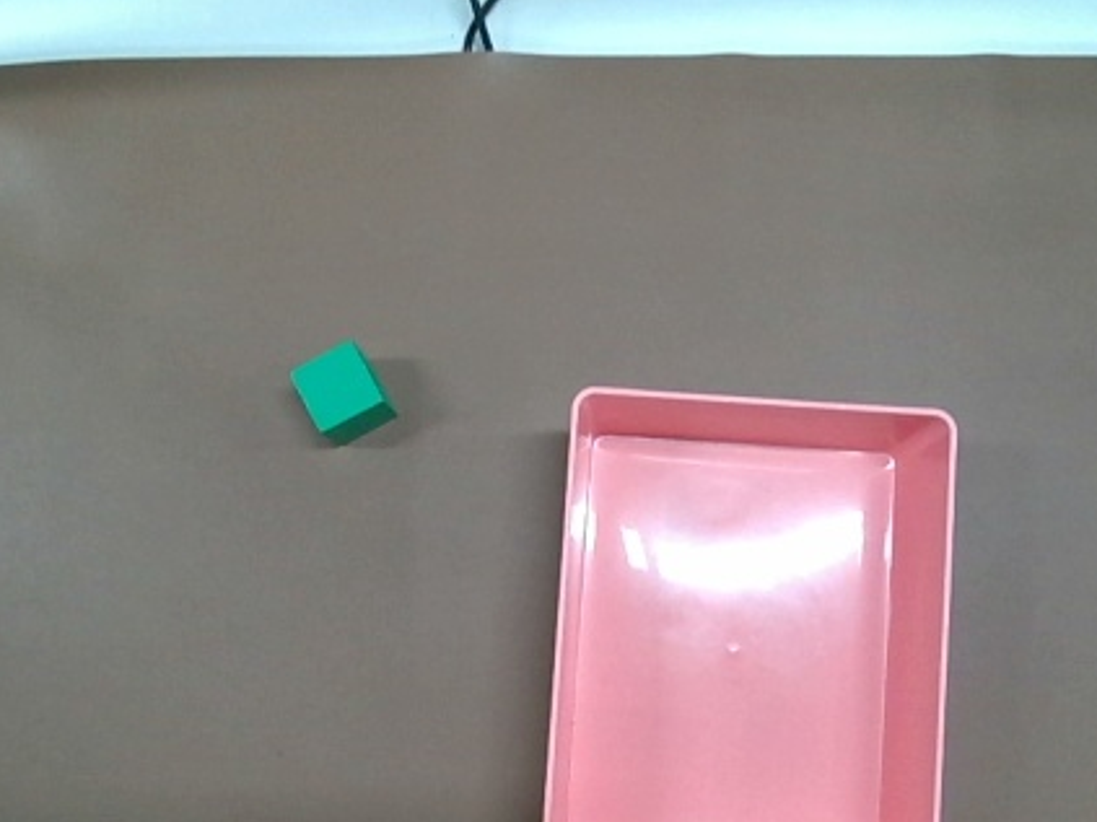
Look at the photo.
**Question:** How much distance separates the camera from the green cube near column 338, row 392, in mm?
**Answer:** Around 683 millimeters.

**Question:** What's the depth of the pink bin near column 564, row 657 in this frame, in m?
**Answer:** Looks like 0.657 meters.

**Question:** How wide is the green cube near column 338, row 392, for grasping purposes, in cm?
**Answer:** The green cube near column 338, row 392: about 5.5 centimeters.

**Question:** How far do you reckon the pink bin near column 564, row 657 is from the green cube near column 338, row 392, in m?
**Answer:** Approximately 0.237 meters.

